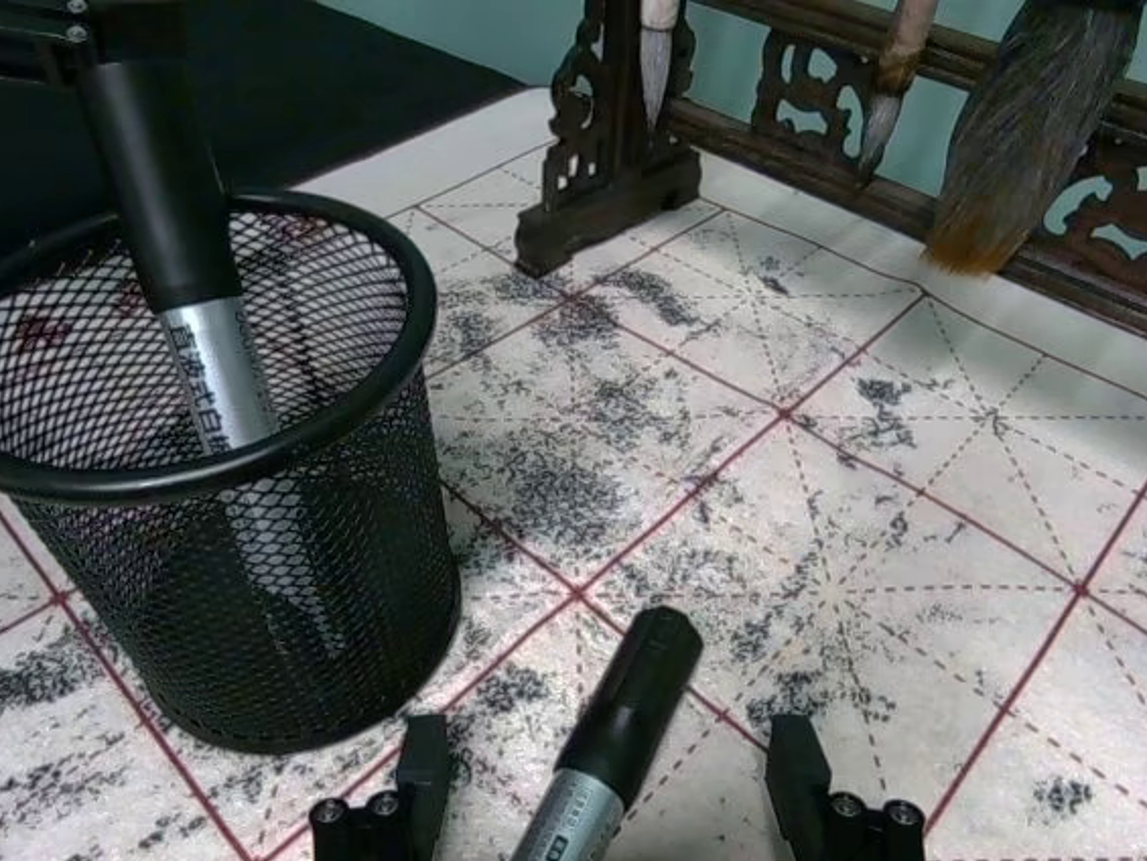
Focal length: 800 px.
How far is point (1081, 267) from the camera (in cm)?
22.0
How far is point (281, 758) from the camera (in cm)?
18.5
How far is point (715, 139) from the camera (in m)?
0.281
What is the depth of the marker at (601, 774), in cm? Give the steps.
True size: about 1.8 cm
Edges: (560, 754), (638, 793)
Size in the image = sqrt((638 - 560)^2 + (793 - 754)^2) = 87 px
Depth = focal length * true size / size in the image = 800 * 1.8 / 87 = 16.6 cm
